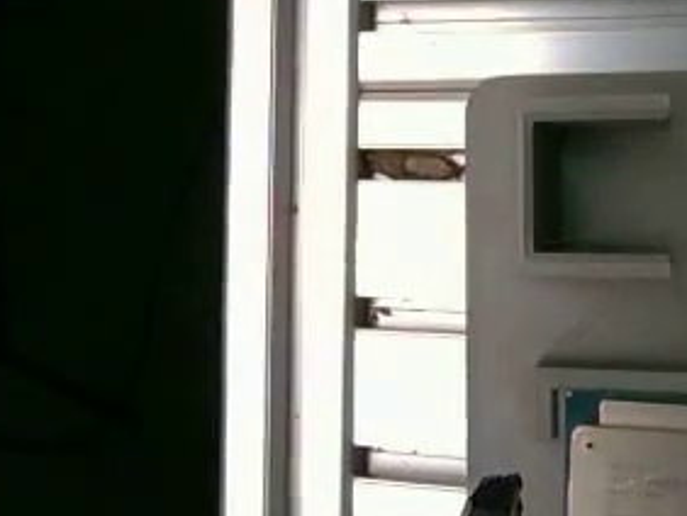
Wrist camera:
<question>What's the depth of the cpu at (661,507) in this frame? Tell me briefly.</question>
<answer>From the viewpoint of this photo, the cpu at (661,507) is 226 millimetres away.</answer>
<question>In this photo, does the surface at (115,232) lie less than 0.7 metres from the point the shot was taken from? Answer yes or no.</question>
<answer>No</answer>
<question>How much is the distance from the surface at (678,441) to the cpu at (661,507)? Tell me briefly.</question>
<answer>The surface at (678,441) and the cpu at (661,507) sit about 16 millimetres from each other.</answer>
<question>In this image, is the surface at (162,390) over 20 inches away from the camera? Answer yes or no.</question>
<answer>Yes</answer>
